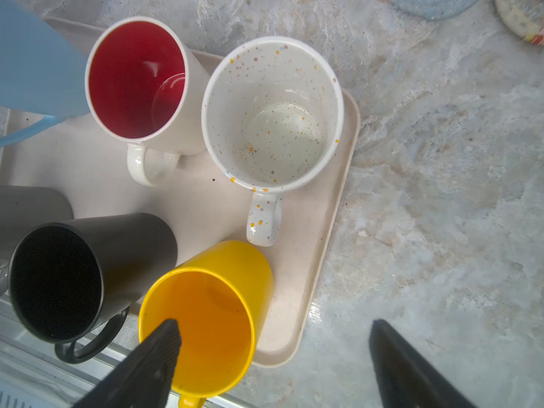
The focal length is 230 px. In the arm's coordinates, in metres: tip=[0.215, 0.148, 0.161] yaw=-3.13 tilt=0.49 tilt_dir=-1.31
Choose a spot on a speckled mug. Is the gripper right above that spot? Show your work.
Speckled mug: pixel (272, 107)
Spot straight below the gripper: (291, 251)
Error right in the picture ≈ -0.017 m
Error up in the picture ≈ 0.135 m
Picture right, in the arm's axes = (cos(yaw), sin(yaw)) = (cos(-3.13), sin(-3.13)) = (-1.000, -0.012)
Picture up, in the arm's axes = (-sin(yaw), cos(yaw)) = (0.012, -1.000)
Move = error right * picture right + error up * picture up = -0.017 * (-1.000, -0.012) + 0.135 * (0.012, -1.000) = (0.019, -0.135) m
New position = tip + move = (0.215, 0.148) + (0.019, -0.135) = (0.234, 0.013) m
Distance to move = sqrt(0.019^2 + (-0.135)^2) = 0.136 m
Lined up (within 0.02 m)? 0.136 >= 0.02, so no
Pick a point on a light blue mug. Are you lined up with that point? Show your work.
Light blue mug: pixel (20, 68)
Spot straight below the gripper: (291, 251)
Error right in the picture ≈ -0.206 m
Error up in the picture ≈ 0.147 m
Picture right, in the arm's axes = (cos(yaw), sin(yaw)) = (cos(-3.13), sin(-3.13)) = (-1.000, -0.012)
Picture up, in the arm's axes = (-sin(yaw), cos(yaw)) = (0.012, -1.000)
Move = error right * picture right + error up * picture up = -0.206 * (-1.000, -0.012) + 0.147 * (0.012, -1.000) = (0.208, -0.145) m
New position = tip + move = (0.215, 0.148) + (0.208, -0.145) = (0.423, 0.003) m
Distance to move = sqrt(0.208^2 + (-0.145)^2) = 0.254 m
Lined up (within 0.02 m)? 0.254 >= 0.02, so no
